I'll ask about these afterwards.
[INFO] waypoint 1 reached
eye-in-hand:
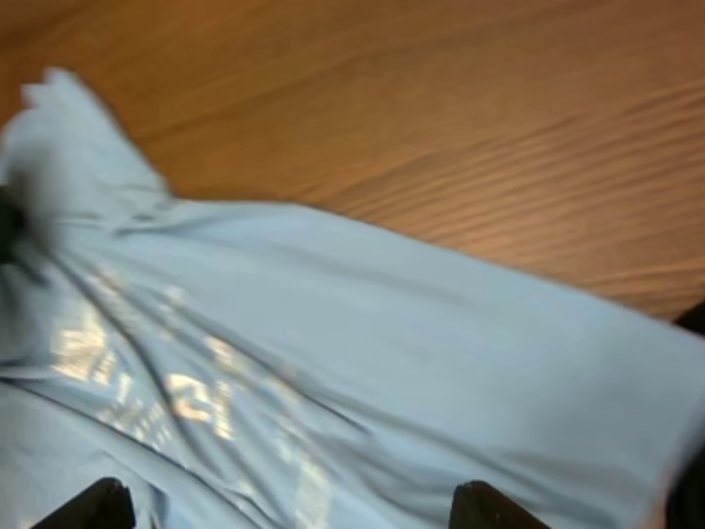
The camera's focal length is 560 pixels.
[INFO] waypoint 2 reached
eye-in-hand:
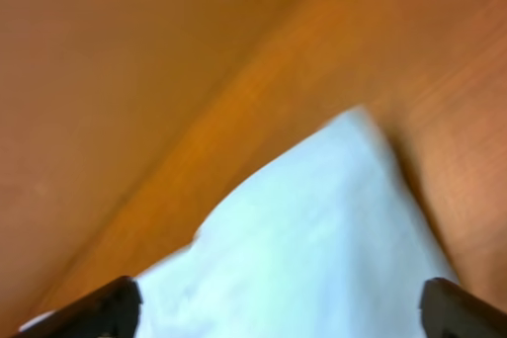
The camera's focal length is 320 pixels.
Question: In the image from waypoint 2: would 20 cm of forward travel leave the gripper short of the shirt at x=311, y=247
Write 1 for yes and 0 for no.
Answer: 0

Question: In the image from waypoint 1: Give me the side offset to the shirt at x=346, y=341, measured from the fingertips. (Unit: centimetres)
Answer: right 4

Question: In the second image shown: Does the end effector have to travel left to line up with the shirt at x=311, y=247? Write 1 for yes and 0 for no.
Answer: 0

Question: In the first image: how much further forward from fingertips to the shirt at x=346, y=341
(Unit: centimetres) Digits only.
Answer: 32

